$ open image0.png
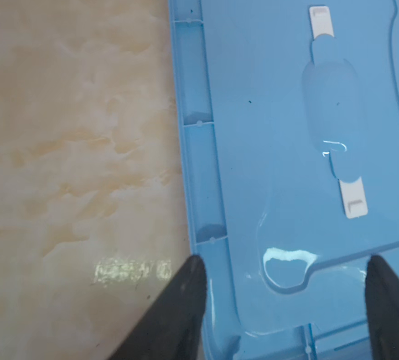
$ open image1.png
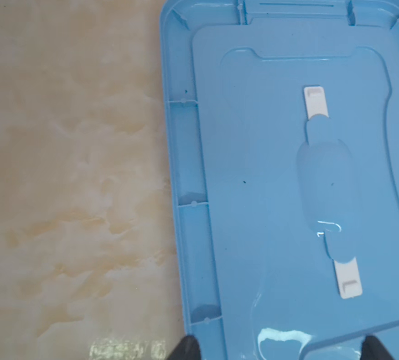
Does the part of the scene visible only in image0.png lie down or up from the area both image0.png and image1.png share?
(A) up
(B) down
(B) down
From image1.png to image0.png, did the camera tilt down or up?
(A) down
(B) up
(A) down
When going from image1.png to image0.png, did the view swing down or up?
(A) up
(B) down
(B) down
